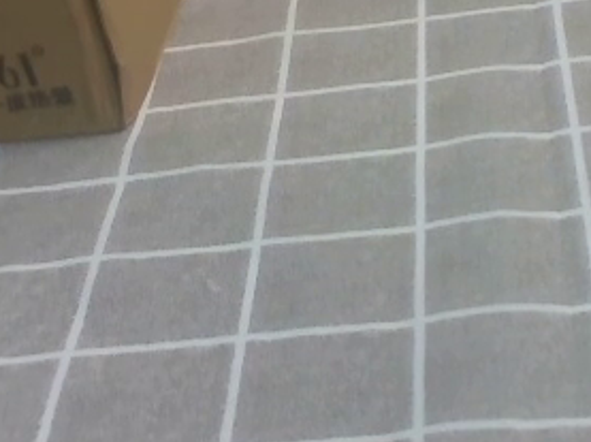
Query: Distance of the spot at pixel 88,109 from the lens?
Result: ~0.429 meters
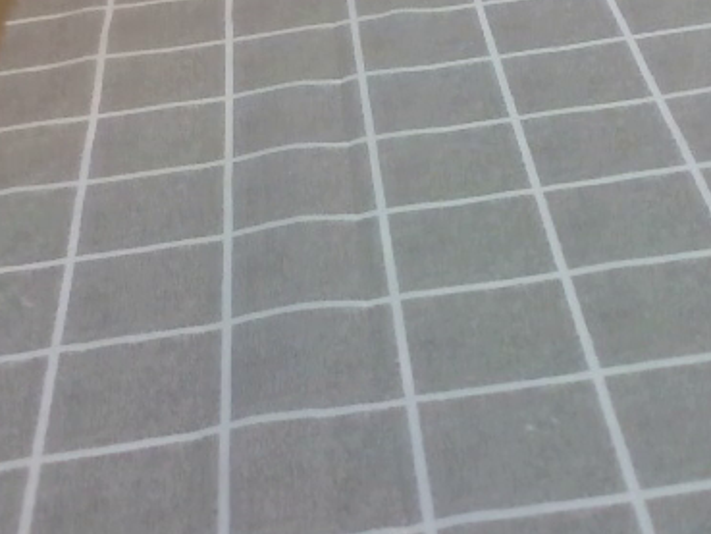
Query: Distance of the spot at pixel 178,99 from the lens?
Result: ~0.421 meters
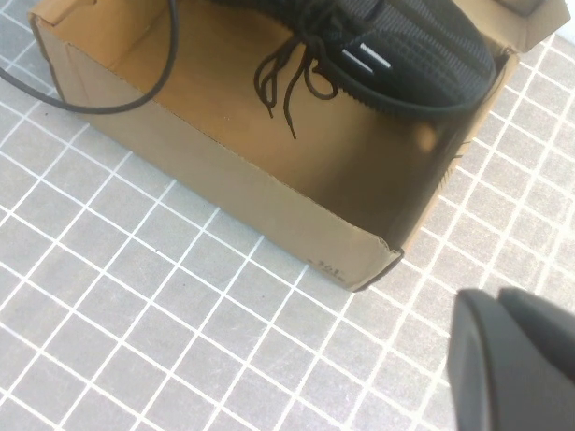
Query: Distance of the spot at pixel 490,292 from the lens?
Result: ~0.526 meters
